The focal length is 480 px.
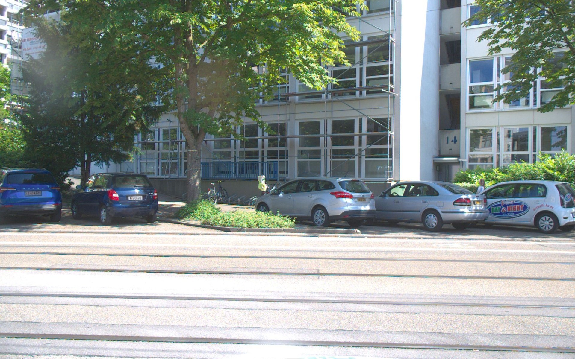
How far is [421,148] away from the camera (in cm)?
2538

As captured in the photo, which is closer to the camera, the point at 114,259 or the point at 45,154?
the point at 114,259

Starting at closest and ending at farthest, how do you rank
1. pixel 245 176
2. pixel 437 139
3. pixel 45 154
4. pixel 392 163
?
pixel 45 154 → pixel 392 163 → pixel 245 176 → pixel 437 139

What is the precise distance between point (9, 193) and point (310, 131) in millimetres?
15699

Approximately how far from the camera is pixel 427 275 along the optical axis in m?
7.18

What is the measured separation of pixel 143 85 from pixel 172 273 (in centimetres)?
1309

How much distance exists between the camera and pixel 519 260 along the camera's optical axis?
8.44 m

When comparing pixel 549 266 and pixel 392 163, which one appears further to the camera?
pixel 392 163

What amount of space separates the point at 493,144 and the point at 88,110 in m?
20.7

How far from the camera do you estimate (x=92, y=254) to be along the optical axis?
9.07 meters

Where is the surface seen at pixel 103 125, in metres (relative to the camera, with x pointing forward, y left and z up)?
(18.28, 7.13, 1.84)

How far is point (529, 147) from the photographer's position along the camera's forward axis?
1019 inches

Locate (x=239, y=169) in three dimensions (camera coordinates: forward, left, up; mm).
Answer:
(26595, 2912, 365)

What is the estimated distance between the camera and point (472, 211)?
44.1 ft

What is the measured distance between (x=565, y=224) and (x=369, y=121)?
1264 centimetres

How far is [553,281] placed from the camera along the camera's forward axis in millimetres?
6713

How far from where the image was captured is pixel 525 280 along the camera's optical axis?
6.84 metres

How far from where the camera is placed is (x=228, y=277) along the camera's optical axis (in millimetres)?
6919

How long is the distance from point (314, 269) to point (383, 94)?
54.1 ft

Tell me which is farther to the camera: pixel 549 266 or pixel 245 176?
pixel 245 176

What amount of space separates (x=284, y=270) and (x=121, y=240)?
534 centimetres

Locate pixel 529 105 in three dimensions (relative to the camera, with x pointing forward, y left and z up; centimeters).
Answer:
(2594, -1273, 364)

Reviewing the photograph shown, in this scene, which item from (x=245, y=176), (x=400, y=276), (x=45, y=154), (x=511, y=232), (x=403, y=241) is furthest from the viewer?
(x=245, y=176)
